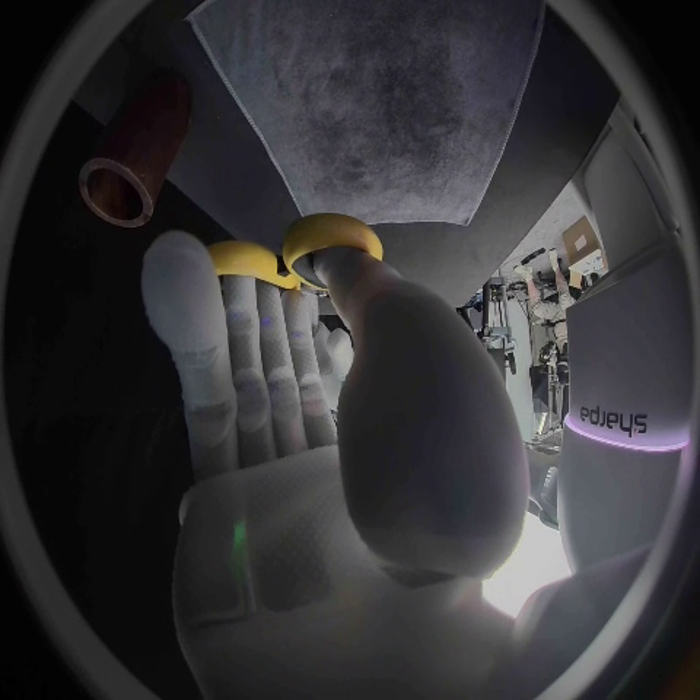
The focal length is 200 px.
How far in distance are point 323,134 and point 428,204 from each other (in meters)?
0.18

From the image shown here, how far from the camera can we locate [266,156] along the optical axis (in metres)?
0.19

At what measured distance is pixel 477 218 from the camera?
0.27 metres

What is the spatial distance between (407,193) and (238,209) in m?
0.27

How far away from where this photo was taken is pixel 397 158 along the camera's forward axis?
198mm

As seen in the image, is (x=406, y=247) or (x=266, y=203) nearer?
(x=266, y=203)

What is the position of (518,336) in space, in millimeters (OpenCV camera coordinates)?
(2649, -157, 2314)

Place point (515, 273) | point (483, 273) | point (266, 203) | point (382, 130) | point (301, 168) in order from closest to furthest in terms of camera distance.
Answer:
point (382, 130)
point (301, 168)
point (266, 203)
point (483, 273)
point (515, 273)

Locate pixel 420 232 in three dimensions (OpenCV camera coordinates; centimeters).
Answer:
(14.2, -17.6, 33.1)

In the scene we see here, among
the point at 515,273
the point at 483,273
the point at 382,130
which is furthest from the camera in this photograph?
the point at 515,273

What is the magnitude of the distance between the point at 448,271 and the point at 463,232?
149mm

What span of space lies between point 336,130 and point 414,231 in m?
0.21

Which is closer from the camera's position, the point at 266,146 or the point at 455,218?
the point at 266,146

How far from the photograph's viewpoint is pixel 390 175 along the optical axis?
8.81 inches

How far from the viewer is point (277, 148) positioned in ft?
0.60

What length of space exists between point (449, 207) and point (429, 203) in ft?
0.12

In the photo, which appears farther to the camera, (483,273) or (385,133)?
(483,273)

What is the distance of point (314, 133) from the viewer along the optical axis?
170 millimetres

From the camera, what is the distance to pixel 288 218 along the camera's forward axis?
302 mm

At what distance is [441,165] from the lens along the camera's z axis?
0.20 meters

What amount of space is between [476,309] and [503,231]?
146.9 cm

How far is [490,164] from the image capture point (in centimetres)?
17.2

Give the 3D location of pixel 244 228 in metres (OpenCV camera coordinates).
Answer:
(-0.187, -0.180, 0.310)
